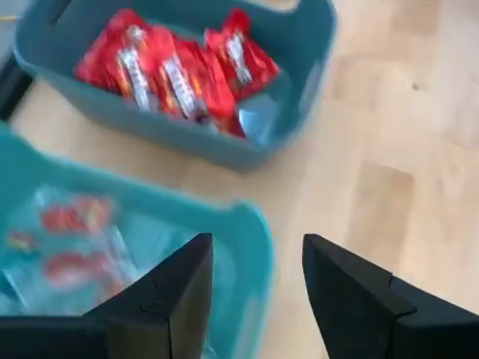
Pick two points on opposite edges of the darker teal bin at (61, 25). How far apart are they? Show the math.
Real size ≈ 17.9 cm
Edges: (52, 85), (319, 85)
Size in the image = 319 - 52 = 267 px
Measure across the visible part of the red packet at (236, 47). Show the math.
Real size ≈ 6.2 cm
Edges: (223, 25), (261, 89)
Size in the image = √((261 - 223)² + (89 - 25)²) = 74 px
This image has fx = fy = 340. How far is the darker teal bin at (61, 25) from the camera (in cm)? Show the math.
Distance = focal length · real size / size in the image = 340 · 17.9 / 267 = 22.8 cm
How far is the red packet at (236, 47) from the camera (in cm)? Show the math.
Distance = focal length · real size / size in the image = 340 · 6.2 / 74 = 28.5 cm
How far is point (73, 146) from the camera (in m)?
0.281
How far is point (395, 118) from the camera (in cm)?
30.9
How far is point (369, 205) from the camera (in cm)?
28.2
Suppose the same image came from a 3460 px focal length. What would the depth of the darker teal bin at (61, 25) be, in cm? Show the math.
Distance = focal length · real size / size in the image = 3460 · 17.9 / 267 = 232.0 cm
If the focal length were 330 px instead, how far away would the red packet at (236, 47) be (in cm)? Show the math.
Distance = focal length · real size / size in the image = 330 · 6.2 / 74 = 27.6 cm
